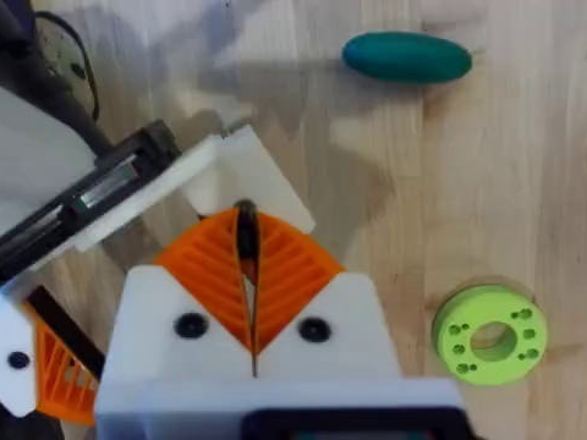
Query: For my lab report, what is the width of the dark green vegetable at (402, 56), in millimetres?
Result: Something like 32 mm.
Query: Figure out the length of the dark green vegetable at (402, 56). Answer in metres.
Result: 0.089 m or so.
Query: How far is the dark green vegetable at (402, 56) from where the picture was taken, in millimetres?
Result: About 308 mm.
